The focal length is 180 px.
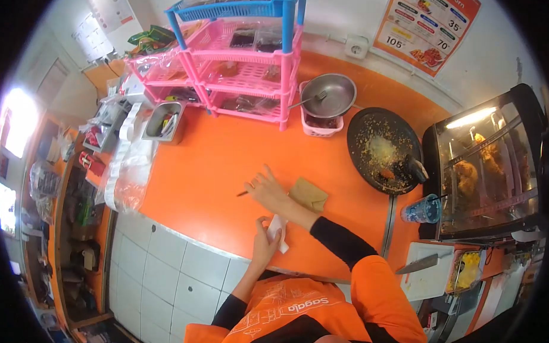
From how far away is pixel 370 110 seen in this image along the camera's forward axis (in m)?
0.643

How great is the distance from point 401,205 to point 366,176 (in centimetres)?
22.3

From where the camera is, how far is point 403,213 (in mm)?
535

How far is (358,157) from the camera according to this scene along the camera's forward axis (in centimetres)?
58.3

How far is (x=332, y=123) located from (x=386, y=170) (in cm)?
26.5

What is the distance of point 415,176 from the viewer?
0.537 meters

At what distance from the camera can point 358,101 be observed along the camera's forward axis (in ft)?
2.348

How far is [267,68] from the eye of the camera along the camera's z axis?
539 millimetres

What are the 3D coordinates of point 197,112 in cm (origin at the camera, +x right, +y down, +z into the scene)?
(-32.0, -24.7, 68.7)

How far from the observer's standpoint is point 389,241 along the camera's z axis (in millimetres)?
526

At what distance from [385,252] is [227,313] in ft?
1.791

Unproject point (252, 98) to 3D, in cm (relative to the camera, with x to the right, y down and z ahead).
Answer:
(-8.5, -27.7, 65.4)

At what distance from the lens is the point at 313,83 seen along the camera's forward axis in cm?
60.6

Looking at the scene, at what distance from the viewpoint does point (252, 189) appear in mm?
470

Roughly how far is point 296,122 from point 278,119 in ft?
0.290

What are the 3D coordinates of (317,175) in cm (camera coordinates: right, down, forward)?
(14.9, 1.5, 61.9)
